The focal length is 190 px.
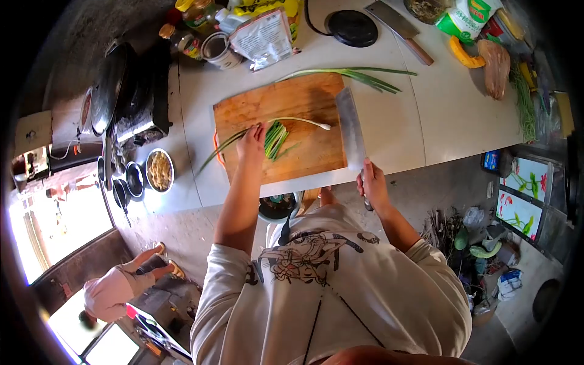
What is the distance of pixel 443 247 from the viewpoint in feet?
3.75

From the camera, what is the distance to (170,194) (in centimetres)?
145.0

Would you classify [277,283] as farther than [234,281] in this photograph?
No

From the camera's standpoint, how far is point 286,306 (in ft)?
0.60

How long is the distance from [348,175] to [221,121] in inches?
16.34

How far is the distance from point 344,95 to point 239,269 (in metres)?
0.45

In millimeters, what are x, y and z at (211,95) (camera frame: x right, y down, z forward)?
(-275, -270, 523)

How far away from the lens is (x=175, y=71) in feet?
1.70

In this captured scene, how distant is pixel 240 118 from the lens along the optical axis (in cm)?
51.2

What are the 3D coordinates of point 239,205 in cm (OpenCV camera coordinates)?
(-11.2, 5.3, 35.6)

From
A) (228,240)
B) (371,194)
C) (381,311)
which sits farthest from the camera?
(371,194)

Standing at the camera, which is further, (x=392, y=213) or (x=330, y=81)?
(x=330, y=81)

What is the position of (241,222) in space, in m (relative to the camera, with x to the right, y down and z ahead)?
(-0.106, 0.086, 0.346)

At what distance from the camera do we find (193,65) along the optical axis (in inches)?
19.94

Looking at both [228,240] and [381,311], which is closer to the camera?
[381,311]

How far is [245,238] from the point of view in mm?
344

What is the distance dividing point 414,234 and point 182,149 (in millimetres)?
736

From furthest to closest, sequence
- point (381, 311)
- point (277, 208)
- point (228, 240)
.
point (277, 208)
point (228, 240)
point (381, 311)

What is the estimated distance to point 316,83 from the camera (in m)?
0.47

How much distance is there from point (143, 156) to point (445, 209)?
6.973 feet

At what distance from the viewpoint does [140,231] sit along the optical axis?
164.4cm

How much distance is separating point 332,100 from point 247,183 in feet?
1.06

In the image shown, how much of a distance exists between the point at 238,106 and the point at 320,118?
242 mm
